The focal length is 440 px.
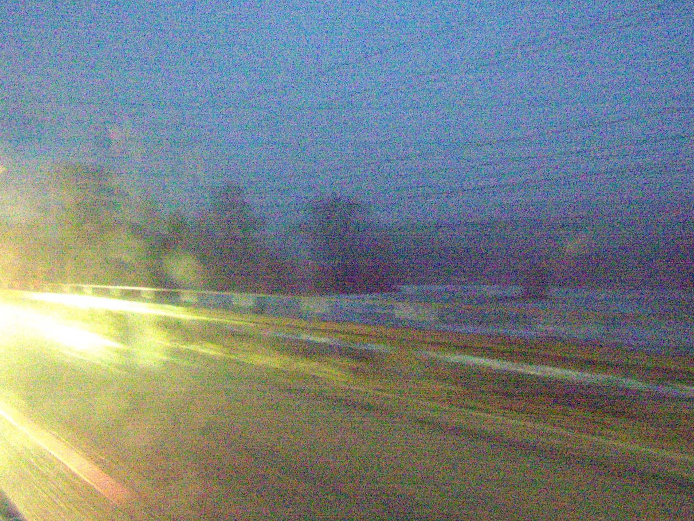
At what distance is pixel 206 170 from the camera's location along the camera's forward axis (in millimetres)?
2594

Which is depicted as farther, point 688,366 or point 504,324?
point 504,324

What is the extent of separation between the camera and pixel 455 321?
29.8 m

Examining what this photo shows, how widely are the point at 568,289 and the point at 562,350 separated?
14.5 m

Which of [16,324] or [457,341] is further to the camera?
[457,341]

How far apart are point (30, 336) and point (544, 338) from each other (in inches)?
766

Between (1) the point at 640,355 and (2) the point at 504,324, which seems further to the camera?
(2) the point at 504,324

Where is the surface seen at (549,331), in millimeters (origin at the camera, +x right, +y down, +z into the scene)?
(10871, 3694, 24261)

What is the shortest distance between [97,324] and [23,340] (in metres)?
2.99

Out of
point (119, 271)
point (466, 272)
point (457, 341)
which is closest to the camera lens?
point (466, 272)

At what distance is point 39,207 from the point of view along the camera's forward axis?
248 ft

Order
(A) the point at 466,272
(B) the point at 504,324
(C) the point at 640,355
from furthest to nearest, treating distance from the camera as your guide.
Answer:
(B) the point at 504,324, (C) the point at 640,355, (A) the point at 466,272

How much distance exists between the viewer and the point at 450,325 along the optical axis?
26621mm

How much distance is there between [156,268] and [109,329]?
211ft

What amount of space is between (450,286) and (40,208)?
291ft

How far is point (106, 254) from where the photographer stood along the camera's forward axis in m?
67.2

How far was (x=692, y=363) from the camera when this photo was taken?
54.0 feet

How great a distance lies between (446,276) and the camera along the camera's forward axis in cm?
751

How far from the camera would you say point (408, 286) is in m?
8.05

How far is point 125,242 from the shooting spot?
6813 centimetres

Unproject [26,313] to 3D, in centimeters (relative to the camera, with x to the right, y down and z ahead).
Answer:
(-1236, 197, 1662)

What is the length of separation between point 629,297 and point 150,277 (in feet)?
235

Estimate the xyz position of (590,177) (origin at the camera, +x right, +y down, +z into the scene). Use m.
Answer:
(5.05, -1.66, 9.38)
